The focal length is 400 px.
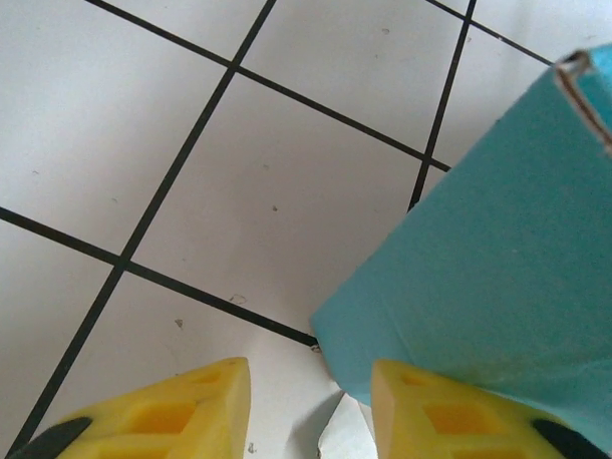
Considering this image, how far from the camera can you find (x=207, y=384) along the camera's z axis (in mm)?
77

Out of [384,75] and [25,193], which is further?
[384,75]

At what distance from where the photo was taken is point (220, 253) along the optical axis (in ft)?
0.505

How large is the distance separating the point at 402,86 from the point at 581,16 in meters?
0.151

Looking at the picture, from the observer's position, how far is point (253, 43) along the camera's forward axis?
187 millimetres

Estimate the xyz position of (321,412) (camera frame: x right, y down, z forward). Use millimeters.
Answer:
(6, 68, 145)

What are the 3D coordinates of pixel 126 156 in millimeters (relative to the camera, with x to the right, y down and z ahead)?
(-71, -29, 157)

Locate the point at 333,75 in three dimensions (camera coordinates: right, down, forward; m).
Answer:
(0.013, -0.074, 0.192)

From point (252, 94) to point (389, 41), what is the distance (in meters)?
0.083

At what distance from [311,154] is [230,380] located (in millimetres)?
118

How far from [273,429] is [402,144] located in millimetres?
135

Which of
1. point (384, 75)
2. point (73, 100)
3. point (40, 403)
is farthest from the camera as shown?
point (384, 75)

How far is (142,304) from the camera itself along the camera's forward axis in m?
0.142

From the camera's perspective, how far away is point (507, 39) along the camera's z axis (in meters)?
0.230

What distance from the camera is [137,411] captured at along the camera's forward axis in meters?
0.067

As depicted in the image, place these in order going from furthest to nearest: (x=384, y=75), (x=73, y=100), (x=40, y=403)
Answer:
1. (x=384, y=75)
2. (x=73, y=100)
3. (x=40, y=403)

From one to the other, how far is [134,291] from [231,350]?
1.61 inches

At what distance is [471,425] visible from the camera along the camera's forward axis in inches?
2.78

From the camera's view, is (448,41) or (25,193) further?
(448,41)

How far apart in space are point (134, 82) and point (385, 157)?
11.4 centimetres

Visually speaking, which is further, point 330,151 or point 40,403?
point 330,151

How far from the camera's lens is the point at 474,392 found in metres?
0.073

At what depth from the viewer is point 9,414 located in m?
0.123
